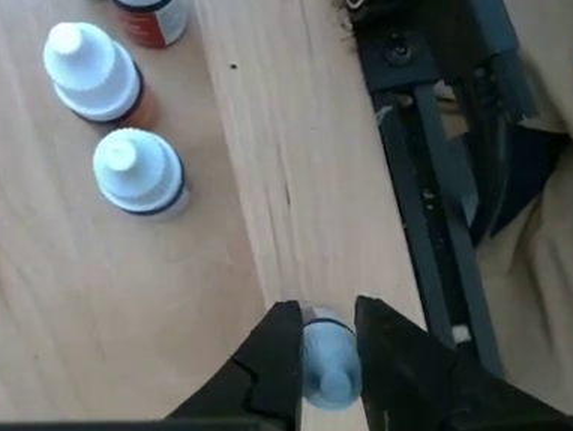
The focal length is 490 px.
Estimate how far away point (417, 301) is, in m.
0.145
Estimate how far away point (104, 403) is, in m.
0.133
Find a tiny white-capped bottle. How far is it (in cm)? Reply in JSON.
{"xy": [140, 167], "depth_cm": 9.3}
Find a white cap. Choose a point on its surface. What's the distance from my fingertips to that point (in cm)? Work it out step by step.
Where the fingertips would meet: at (323, 312), depth ≈ 11.0 cm
White cap: at (89, 65), depth ≈ 9.4 cm
Ahead = object depth - fingertip depth = 9.4 - 11.0 = -1.6 cm
Right of the fingertips ≈ -4.7 cm
Down from the fingertips ≈ -5.0 cm
Total distance = √(ahead² + right² + down²) = √((-1.6)² + (-4.7)² + (-5.0)²) = 7.0 cm
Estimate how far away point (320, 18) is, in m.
0.144
